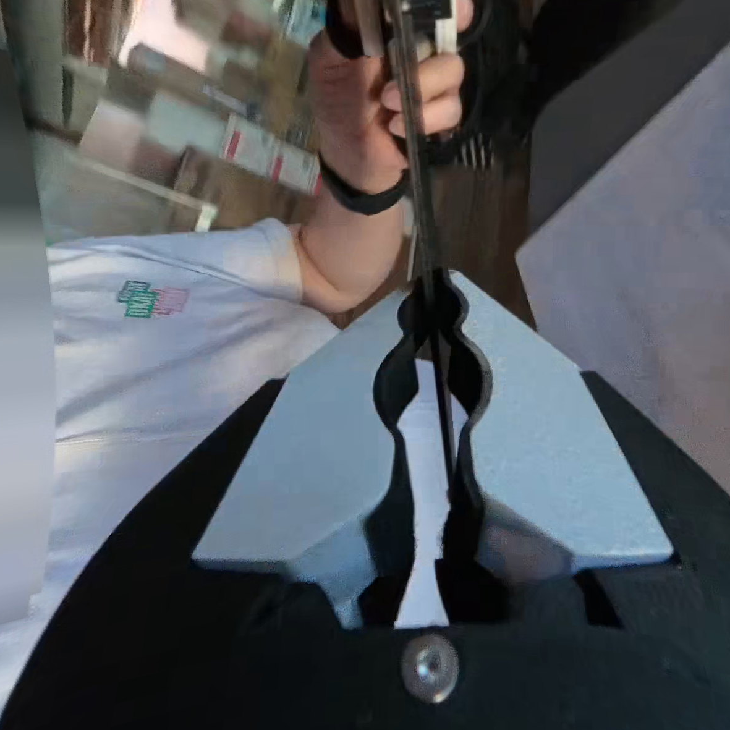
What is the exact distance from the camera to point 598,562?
0.205 feet

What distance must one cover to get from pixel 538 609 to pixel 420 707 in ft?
0.06

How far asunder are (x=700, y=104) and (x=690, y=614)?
0.30m

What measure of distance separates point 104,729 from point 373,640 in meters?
0.03

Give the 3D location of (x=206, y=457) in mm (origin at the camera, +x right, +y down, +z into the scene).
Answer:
(-24, 14, 85)

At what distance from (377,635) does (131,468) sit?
30.2 cm

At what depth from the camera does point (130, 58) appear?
2.43 meters

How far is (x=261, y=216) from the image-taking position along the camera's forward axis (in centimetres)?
259.3

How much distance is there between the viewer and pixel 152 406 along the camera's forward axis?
34.4 cm

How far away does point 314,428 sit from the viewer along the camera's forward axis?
87mm

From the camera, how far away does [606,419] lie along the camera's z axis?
8.1 cm

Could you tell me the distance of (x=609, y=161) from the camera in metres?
0.30

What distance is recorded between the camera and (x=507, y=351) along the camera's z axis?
9.8 cm

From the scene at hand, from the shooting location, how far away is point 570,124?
1.150ft

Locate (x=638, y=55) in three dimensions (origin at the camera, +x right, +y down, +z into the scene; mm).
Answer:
(191, -215, 303)

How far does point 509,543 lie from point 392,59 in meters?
0.25

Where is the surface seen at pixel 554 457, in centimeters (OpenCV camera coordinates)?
(3.0, 1.4, 7.6)
